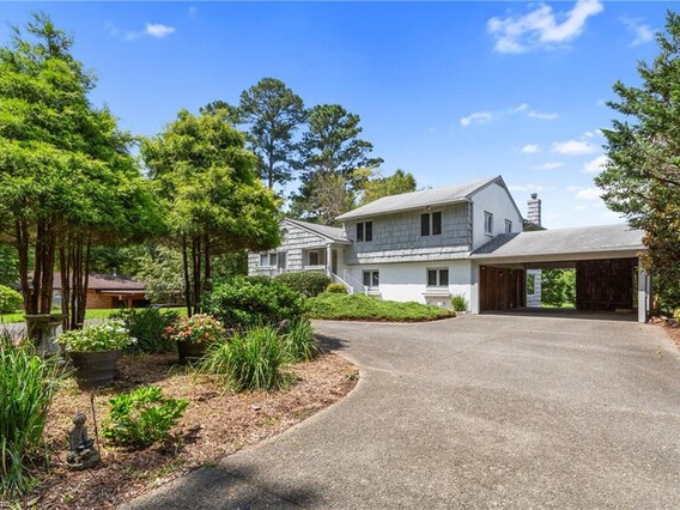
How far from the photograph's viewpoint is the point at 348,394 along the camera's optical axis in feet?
17.4

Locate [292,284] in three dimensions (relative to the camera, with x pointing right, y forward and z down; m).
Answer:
(-2.61, 21.07, 1.64)

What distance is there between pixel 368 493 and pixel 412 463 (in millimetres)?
620

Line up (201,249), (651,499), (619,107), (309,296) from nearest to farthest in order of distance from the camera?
(651,499) → (201,249) → (619,107) → (309,296)

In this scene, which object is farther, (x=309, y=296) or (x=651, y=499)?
(x=309, y=296)

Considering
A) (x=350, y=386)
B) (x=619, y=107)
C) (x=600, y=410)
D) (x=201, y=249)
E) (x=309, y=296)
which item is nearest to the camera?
(x=600, y=410)

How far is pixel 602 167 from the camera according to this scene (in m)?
15.2

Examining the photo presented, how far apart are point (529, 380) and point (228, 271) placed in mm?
22388

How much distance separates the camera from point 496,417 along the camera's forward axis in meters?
4.42

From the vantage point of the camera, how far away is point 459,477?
3097mm

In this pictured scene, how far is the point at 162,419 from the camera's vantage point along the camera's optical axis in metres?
3.55

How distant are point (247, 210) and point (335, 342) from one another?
3.95m

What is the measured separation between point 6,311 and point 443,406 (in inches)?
1022

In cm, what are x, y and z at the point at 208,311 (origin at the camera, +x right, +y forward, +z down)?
(-271, 788, 118)

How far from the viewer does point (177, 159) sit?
8.73 metres

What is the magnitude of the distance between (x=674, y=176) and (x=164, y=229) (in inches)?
526

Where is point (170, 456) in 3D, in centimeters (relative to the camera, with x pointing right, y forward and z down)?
(-151, 342, 181)

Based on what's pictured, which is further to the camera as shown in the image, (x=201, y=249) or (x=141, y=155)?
(x=201, y=249)

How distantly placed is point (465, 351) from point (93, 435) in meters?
7.11

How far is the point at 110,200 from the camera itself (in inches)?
232

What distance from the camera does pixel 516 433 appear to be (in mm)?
3915

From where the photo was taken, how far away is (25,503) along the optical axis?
2692 millimetres
